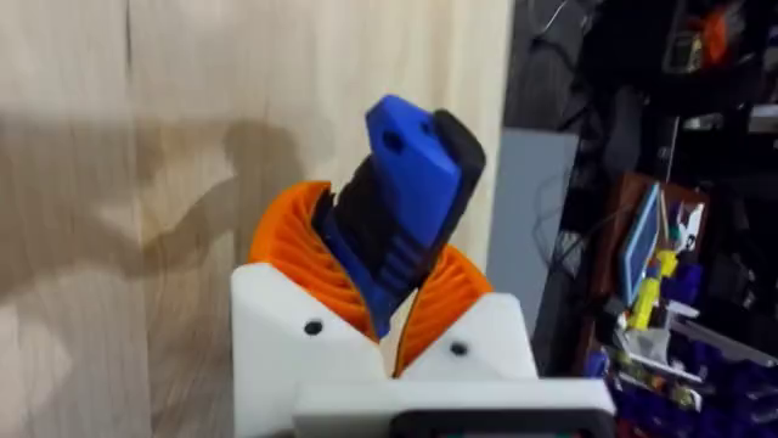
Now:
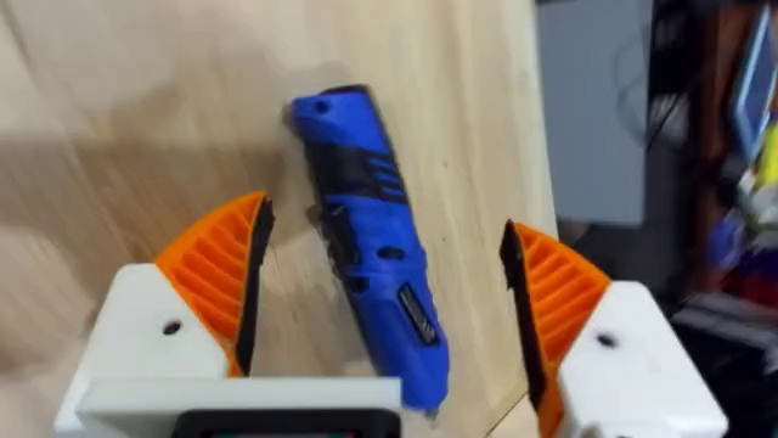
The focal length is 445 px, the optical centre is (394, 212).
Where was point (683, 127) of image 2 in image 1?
[580, 261]
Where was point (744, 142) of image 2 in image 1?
[626, 287]
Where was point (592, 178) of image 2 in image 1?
[499, 285]
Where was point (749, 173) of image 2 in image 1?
[623, 316]
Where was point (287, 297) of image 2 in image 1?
hidden
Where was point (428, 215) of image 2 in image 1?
hidden
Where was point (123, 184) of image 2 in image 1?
[161, 183]
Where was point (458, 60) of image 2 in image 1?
hidden
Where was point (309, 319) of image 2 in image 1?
hidden
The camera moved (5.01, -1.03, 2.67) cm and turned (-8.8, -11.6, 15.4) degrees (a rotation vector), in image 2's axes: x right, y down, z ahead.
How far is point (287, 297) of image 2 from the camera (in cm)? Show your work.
Match in image 1: hidden, so can't triangulate
Depth by eye ~ 25.4 cm
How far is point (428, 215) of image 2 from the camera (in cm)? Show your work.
Match in image 1: hidden, so can't triangulate
Depth by eye ~ 31.6 cm
